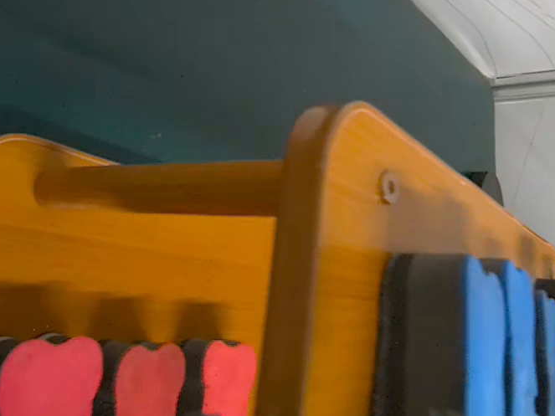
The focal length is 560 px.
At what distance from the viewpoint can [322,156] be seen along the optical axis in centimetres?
12.0

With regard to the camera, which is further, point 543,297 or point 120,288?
point 120,288

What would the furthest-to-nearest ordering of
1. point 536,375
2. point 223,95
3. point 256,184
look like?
1. point 223,95
2. point 536,375
3. point 256,184

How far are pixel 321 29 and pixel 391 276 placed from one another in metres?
0.281

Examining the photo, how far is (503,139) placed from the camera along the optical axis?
32.20 inches

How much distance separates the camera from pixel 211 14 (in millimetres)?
295

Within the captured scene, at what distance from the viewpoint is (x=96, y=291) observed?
22.7 centimetres

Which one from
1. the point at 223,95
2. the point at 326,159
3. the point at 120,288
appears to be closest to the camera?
the point at 326,159

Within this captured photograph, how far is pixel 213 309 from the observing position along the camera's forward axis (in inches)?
10.87

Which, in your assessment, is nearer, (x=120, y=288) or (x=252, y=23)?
(x=120, y=288)

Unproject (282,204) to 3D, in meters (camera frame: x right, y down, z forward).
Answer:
(0.001, -0.001, 0.124)

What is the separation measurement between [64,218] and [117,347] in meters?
0.048

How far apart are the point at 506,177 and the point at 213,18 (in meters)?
0.642

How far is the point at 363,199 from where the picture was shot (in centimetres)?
13.1

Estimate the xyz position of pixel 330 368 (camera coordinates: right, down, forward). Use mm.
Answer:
(11, 30, 119)

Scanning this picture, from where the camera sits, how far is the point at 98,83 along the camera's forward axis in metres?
0.239

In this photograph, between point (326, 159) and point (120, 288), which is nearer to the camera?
point (326, 159)

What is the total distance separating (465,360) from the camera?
5.07 inches

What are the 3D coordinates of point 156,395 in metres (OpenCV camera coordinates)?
(-0.043, 0.062, 0.219)

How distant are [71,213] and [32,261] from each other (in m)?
0.020

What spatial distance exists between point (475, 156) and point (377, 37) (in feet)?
1.013

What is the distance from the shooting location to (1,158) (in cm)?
19.8
